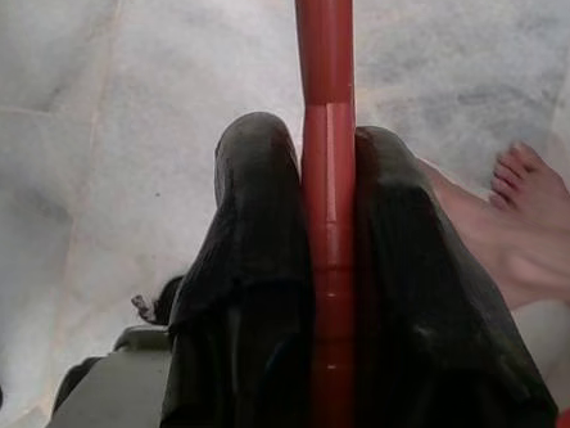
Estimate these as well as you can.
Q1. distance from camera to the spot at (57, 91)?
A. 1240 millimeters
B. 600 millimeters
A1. B. 600 millimeters

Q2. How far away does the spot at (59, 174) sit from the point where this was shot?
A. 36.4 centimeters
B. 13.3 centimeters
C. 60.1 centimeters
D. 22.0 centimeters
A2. C. 60.1 centimeters

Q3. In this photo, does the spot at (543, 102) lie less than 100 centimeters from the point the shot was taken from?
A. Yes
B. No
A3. A. Yes

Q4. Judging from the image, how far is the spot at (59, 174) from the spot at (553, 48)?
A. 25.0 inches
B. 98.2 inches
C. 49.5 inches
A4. A. 25.0 inches

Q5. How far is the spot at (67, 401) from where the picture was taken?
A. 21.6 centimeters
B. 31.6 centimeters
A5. A. 21.6 centimeters

